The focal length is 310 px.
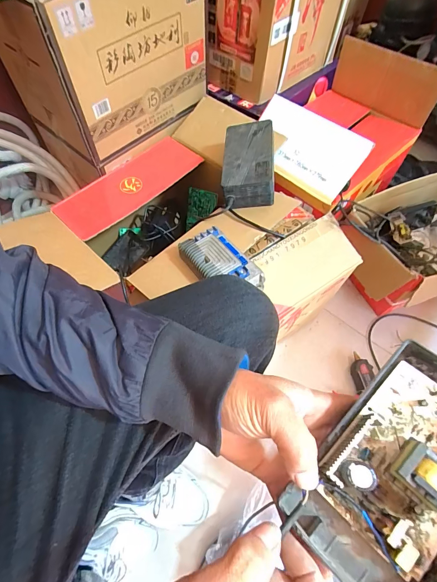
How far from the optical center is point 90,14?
50.8cm

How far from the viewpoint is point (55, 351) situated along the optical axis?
0.255 metres

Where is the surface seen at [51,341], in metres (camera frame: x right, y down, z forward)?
(-0.143, 0.042, 0.255)

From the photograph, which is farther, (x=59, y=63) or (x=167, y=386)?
(x=59, y=63)

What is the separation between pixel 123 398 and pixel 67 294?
0.105m

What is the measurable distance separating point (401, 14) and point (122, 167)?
110.6 centimetres

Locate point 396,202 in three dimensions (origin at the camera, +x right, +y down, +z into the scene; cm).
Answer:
(47.2, -24.2, 88.2)

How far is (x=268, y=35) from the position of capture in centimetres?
67.6

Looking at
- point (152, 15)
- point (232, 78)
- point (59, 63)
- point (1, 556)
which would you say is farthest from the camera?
point (232, 78)

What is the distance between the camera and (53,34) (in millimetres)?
482

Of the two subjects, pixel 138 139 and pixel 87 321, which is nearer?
pixel 87 321

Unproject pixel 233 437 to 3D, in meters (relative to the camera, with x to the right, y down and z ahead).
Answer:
(0.010, 0.120, 0.262)

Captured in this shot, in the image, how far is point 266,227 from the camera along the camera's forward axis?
623 millimetres

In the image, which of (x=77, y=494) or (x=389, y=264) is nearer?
(x=77, y=494)

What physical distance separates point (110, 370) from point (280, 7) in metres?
0.775

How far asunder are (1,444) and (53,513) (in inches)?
3.27

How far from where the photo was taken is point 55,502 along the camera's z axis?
276 millimetres

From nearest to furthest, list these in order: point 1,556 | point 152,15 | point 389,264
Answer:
point 1,556 → point 152,15 → point 389,264

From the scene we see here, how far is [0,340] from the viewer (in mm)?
246

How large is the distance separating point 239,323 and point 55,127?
72.8cm

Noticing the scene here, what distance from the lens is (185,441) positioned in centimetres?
47.4

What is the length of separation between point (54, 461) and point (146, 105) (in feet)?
2.428

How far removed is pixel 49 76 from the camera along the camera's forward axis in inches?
22.52
